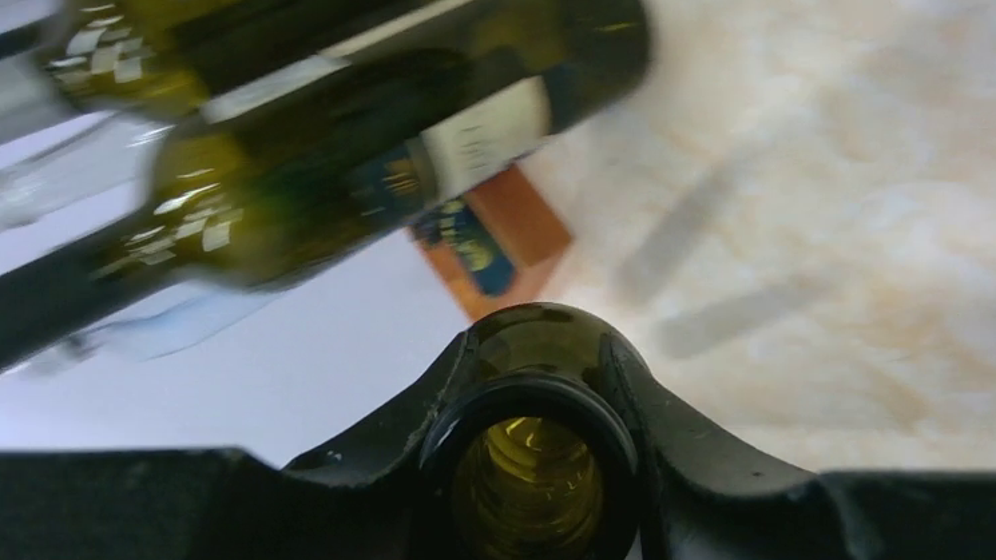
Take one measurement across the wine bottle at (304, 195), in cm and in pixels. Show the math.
Physical span: about 6.0 cm
Endpoints: (260, 106), (337, 260)
Apparent span = sqrt((337 - 260)^2 + (260 - 106)^2) = 172 px
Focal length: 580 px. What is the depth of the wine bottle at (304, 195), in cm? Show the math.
Depth = focal length * physical span / apparent span = 580 * 6.0 / 172 = 20.2 cm
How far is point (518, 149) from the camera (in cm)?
24.1
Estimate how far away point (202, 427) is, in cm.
59.0
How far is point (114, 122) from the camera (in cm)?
32.3
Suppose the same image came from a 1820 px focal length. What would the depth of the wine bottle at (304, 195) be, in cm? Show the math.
Depth = focal length * physical span / apparent span = 1820 * 6.0 / 172 = 63.5 cm
